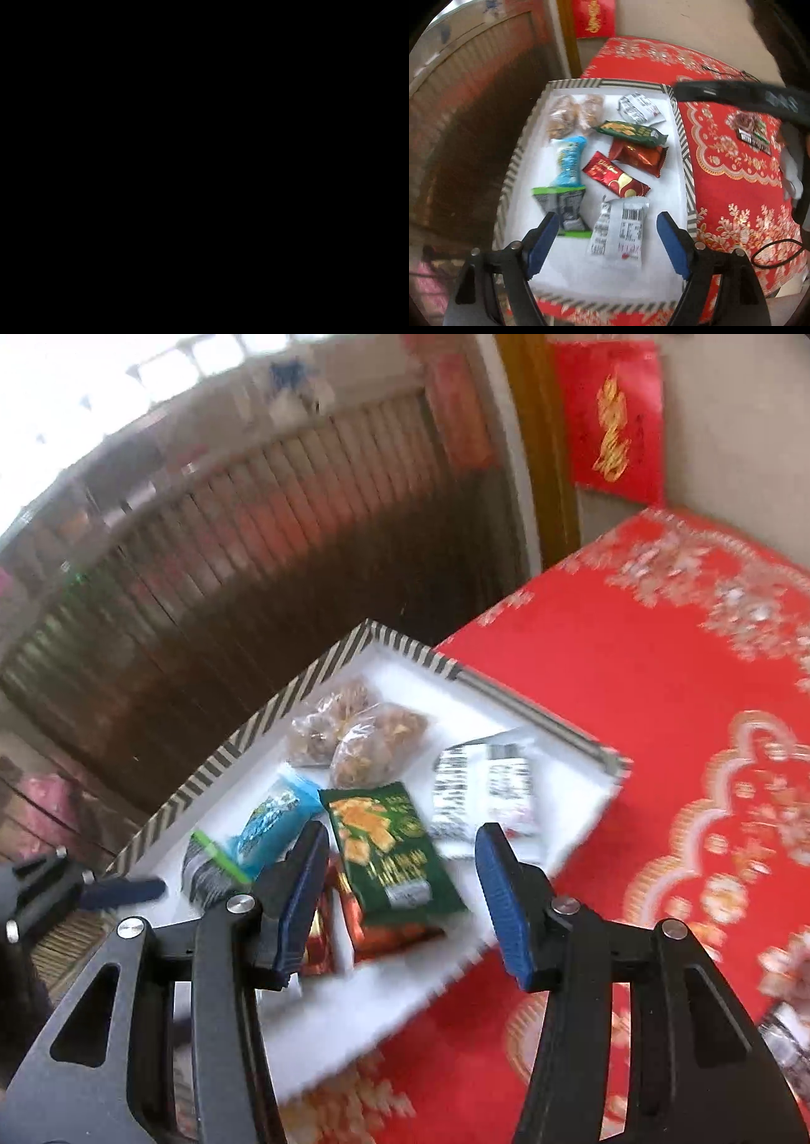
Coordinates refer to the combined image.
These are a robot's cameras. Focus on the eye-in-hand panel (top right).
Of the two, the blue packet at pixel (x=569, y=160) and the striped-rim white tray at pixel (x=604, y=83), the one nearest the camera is the blue packet.
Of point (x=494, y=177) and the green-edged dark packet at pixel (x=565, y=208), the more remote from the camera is point (x=494, y=177).
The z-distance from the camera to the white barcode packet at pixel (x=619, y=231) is 6.0 in.
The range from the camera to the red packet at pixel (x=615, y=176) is 7.3 in.
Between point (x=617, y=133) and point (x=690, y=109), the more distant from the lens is point (x=690, y=109).
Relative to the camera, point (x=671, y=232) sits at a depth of 3.3 in.
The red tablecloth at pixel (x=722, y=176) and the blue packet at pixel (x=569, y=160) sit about 9.0 in from each other.
